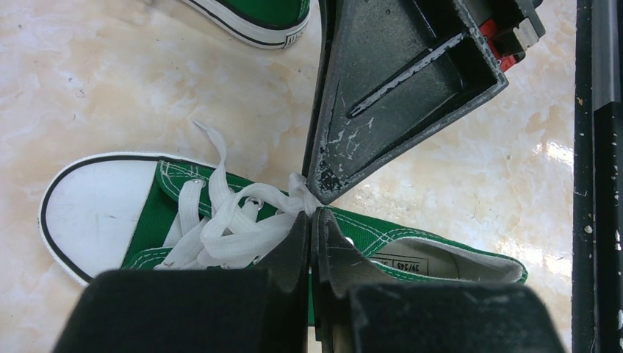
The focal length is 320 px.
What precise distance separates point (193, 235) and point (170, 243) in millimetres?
19

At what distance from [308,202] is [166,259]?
7.5cm

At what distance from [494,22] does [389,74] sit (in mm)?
42

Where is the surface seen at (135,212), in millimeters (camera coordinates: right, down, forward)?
(-94, 19, 164)

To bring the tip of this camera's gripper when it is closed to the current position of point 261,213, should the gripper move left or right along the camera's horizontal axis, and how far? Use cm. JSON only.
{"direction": "left", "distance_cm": 2.9}

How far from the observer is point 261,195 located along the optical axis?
161mm

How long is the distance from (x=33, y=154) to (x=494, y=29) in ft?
0.876

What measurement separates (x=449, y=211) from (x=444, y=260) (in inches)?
2.89

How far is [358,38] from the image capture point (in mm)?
114

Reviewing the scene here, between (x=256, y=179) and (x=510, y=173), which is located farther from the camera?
(x=510, y=173)

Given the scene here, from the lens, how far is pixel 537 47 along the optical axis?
1.060 feet

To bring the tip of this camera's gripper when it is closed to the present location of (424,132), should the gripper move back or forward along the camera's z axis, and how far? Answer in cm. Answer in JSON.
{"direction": "back", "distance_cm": 3.0}

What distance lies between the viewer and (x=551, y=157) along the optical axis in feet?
0.934

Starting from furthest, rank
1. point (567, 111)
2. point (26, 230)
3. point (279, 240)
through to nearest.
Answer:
point (567, 111), point (26, 230), point (279, 240)

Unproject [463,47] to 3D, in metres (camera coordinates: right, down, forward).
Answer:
(0.052, -0.046, 0.111)

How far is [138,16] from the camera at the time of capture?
0.246 metres

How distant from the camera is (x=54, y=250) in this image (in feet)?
0.531

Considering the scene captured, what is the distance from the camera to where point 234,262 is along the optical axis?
0.465 ft

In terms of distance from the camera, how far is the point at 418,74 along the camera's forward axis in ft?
0.392

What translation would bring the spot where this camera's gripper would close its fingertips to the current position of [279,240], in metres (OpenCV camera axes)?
(-0.017, 0.009, -0.008)

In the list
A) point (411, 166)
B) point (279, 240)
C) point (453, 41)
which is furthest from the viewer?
point (411, 166)

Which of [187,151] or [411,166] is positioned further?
[411,166]

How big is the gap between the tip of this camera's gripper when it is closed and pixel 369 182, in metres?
0.103

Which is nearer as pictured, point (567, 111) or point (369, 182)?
point (369, 182)

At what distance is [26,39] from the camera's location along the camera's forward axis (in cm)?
22.4

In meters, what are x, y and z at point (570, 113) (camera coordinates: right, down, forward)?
(0.246, -0.061, 0.304)

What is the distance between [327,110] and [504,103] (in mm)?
247
